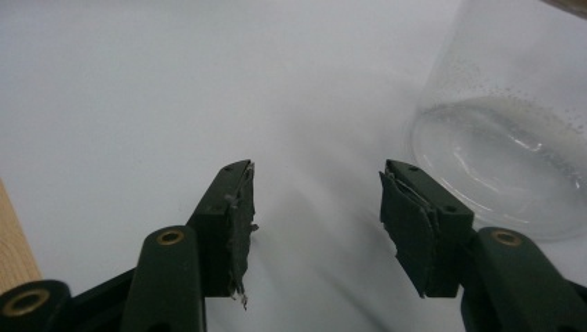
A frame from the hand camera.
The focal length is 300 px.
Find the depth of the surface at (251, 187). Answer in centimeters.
9.0
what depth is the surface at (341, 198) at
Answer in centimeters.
12.4
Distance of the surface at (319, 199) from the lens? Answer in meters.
0.124
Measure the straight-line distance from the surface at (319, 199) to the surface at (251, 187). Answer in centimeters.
4.2
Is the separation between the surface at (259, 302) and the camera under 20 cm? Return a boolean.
true
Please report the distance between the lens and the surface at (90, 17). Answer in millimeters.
213
